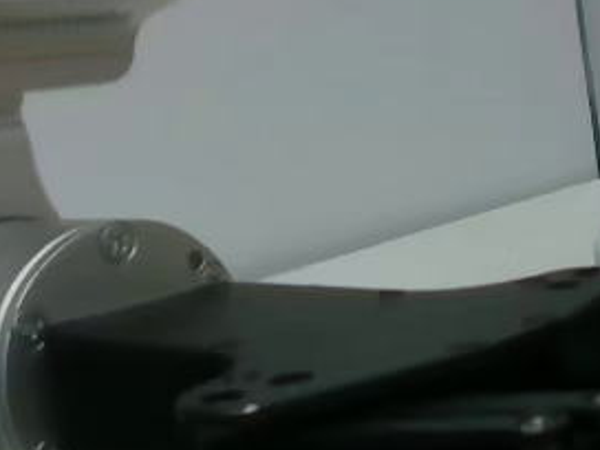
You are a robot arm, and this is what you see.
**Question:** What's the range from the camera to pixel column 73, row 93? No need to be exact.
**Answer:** Approximately 31 inches

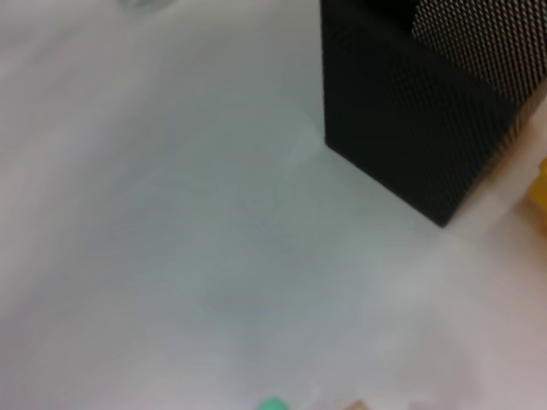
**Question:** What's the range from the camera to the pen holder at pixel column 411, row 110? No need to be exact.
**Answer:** Approximately 7 inches

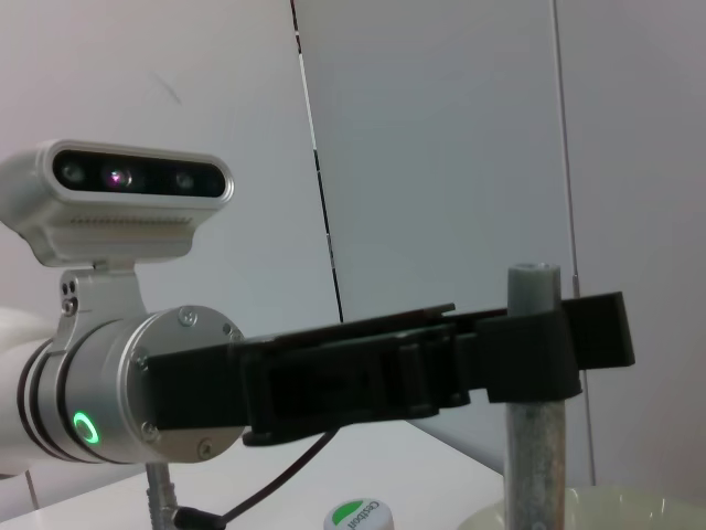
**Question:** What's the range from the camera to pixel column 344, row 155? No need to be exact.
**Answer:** Approximately 32 inches

